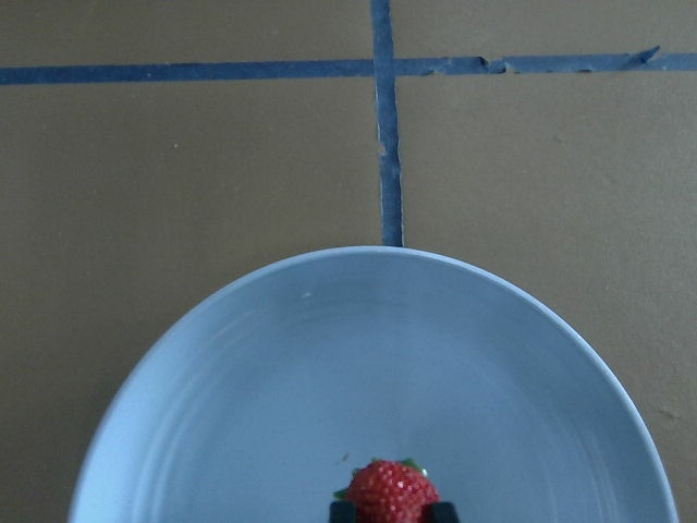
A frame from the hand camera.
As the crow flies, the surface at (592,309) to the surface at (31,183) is 256 mm.
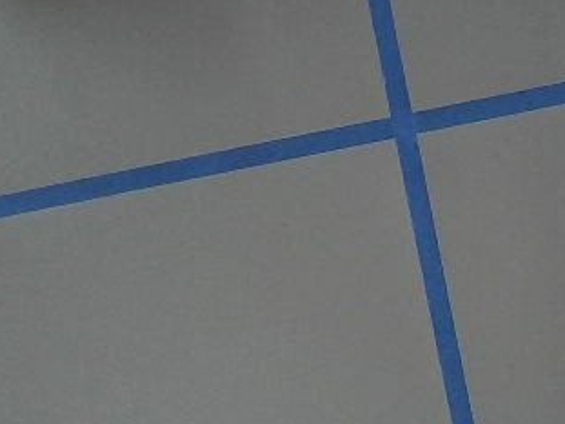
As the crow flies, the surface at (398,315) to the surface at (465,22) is 138 mm.
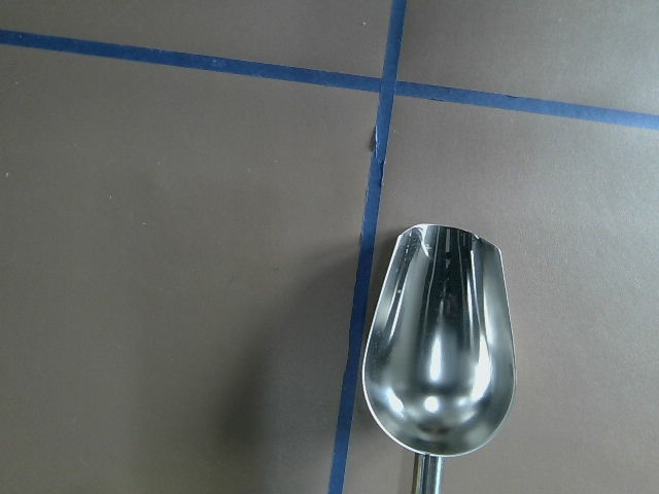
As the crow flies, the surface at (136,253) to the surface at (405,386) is 205 mm.
